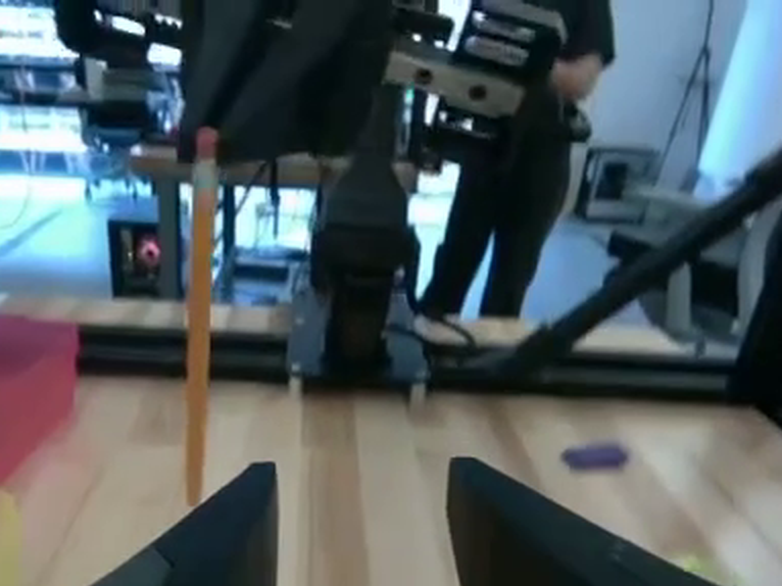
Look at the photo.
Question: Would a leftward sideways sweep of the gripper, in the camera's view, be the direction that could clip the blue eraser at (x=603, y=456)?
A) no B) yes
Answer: A

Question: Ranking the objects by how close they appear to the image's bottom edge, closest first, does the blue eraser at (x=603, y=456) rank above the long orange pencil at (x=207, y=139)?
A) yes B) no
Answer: A

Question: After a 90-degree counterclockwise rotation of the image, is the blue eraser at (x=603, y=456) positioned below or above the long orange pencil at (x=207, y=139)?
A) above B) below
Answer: A

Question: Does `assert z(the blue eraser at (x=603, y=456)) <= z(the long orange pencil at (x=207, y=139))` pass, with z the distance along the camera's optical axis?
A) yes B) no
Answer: B

